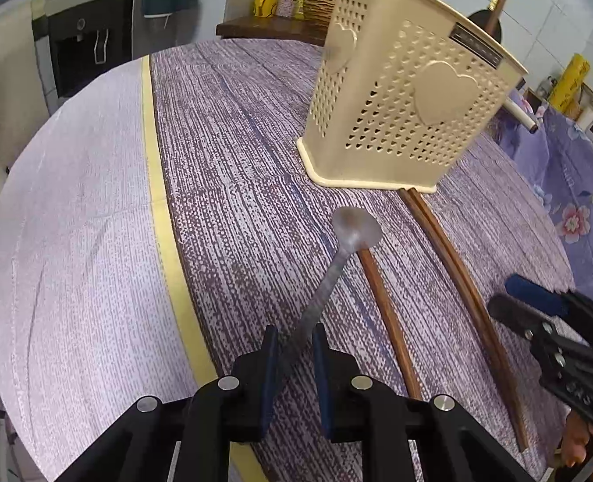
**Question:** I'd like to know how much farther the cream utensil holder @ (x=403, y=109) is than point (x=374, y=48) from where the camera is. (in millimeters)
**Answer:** 40

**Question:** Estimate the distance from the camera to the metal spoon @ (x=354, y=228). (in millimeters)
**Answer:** 178

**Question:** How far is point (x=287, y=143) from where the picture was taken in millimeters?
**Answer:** 220

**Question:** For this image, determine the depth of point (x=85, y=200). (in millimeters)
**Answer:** 144

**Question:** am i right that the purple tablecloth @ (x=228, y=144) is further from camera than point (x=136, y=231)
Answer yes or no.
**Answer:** yes

